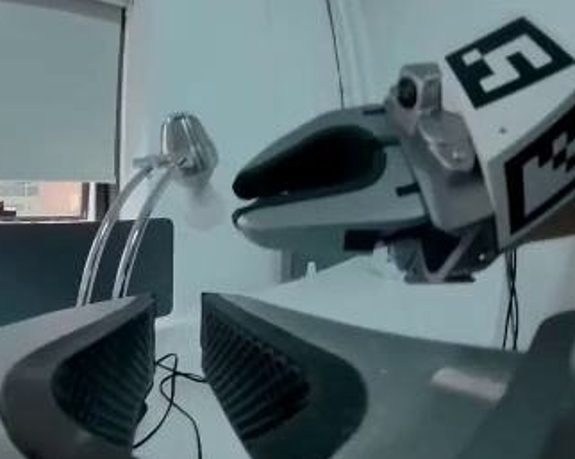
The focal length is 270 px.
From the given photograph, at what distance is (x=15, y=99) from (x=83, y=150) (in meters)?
0.258

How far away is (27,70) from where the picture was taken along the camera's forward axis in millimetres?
420

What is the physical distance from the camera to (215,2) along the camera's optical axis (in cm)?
70.6

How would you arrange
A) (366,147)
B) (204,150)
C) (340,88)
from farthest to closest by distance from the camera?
(340,88) > (204,150) > (366,147)

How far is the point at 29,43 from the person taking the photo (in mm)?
400

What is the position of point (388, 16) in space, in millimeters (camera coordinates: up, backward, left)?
(1220, -1394, -722)

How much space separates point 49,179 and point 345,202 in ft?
2.627

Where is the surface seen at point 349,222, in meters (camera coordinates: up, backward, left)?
(0.003, -0.128, -0.028)

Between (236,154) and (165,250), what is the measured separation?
41.4cm

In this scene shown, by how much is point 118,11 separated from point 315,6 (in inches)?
42.55

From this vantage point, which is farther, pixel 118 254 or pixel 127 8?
pixel 127 8

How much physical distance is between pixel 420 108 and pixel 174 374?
50.5 cm

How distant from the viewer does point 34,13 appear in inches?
14.97

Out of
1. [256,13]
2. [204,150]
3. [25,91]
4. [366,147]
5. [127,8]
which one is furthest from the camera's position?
[256,13]

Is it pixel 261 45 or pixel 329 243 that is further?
pixel 261 45

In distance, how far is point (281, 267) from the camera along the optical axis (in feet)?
3.553

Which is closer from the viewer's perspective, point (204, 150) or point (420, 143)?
point (420, 143)

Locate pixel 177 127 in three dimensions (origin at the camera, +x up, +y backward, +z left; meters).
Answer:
(0.092, -0.219, 0.097)

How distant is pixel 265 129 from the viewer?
93.7cm

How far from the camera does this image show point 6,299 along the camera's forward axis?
332mm

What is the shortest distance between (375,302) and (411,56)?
4.486ft

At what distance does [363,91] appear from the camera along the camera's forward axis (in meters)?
1.427

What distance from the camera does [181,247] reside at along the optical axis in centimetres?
71.2
